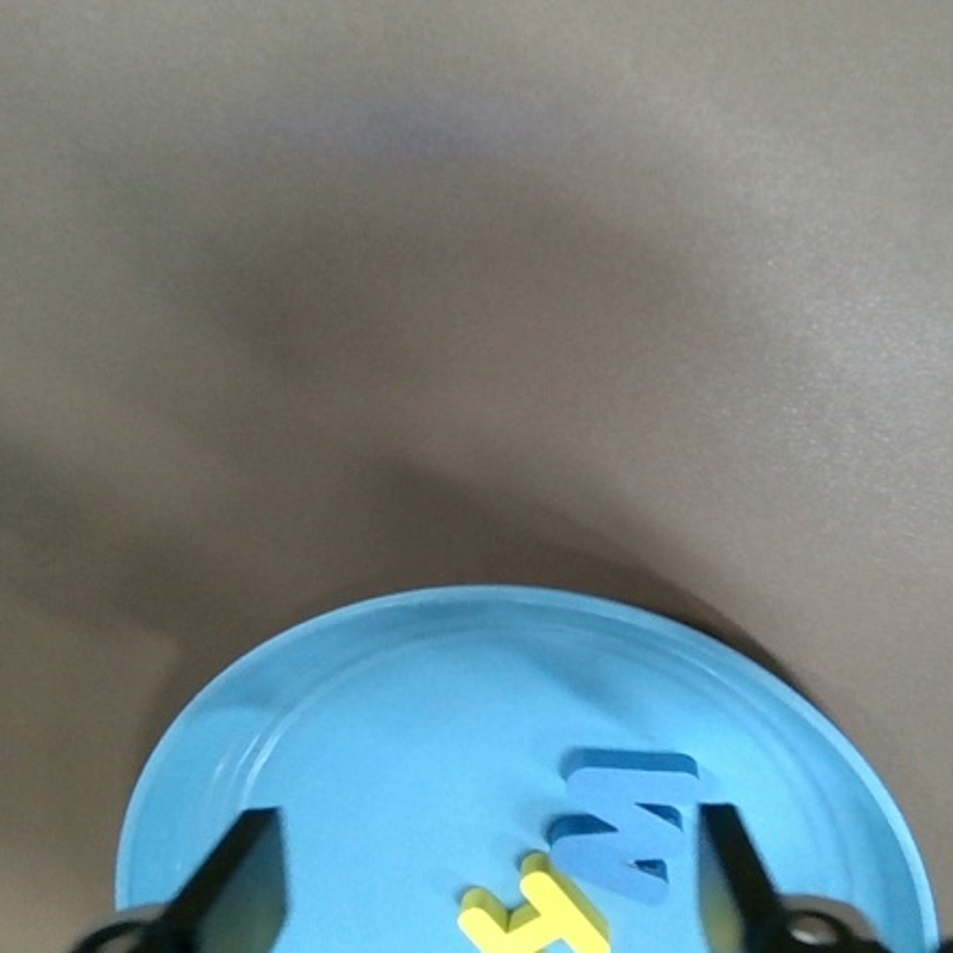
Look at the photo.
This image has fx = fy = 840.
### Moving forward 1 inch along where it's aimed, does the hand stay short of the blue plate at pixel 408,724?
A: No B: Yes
B

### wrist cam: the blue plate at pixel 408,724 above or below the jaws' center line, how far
0.2 inches up

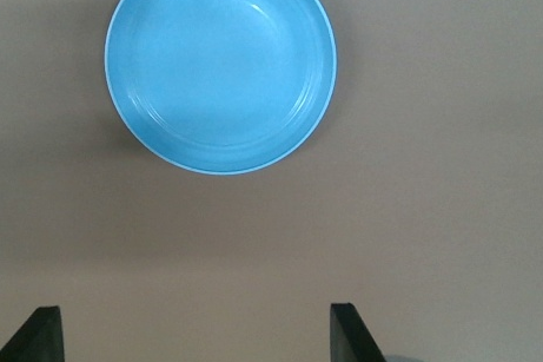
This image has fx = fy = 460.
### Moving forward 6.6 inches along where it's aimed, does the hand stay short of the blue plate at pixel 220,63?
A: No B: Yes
B

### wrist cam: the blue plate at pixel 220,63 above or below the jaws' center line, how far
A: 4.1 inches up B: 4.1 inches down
A

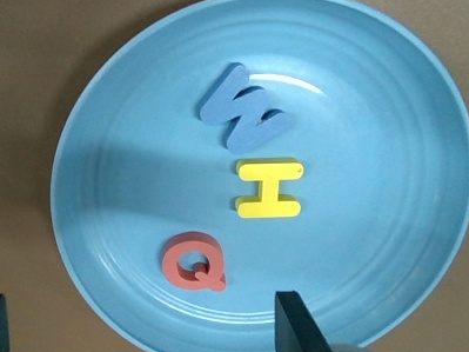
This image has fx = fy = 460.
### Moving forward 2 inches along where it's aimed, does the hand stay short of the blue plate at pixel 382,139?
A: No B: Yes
B

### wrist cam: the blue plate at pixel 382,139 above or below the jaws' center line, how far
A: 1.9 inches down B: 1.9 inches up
B

